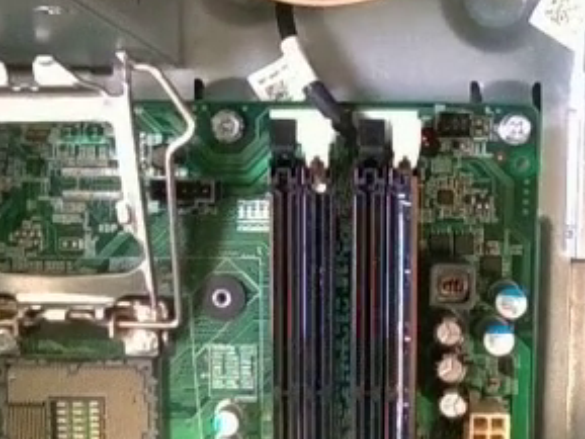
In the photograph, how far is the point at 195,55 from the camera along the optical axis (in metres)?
0.213

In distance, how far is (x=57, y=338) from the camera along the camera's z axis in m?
0.209

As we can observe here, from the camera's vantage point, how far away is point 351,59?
211 millimetres

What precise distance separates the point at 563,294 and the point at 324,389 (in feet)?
0.231

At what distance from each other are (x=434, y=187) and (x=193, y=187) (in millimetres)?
60

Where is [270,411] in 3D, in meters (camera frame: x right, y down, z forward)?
(-0.006, 0.050, 0.208)

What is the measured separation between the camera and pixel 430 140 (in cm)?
19.6

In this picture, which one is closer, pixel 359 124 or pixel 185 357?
pixel 359 124

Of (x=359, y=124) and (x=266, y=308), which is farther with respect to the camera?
(x=266, y=308)

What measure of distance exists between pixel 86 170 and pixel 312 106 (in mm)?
60

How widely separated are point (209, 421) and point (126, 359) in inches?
1.06

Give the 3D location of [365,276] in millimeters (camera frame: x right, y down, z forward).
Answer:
(18, 14, 198)

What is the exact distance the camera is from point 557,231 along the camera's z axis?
0.209 m

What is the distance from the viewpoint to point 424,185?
20.1 cm

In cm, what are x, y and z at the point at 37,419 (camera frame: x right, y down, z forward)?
(-6.6, 5.2, 21.0)

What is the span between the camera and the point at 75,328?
0.683 ft

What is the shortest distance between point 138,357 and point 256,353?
0.030 meters

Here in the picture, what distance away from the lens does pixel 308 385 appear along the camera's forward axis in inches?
7.90

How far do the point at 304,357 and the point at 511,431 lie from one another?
2.30 inches

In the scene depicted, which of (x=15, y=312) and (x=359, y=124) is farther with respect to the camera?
(x=15, y=312)

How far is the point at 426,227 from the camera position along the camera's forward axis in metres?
0.202
